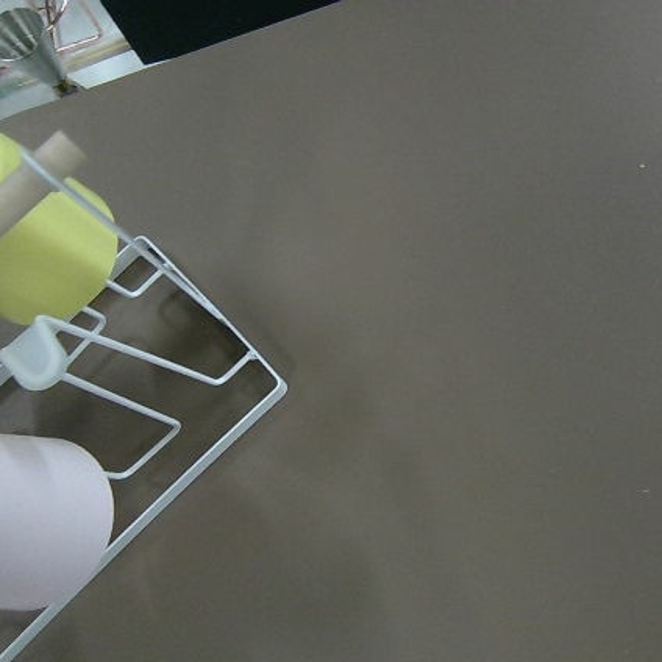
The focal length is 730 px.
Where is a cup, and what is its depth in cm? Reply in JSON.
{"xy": [11, 508], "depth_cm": 26.6}
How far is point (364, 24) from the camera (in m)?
0.463
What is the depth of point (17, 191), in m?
0.263
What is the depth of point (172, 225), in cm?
44.3
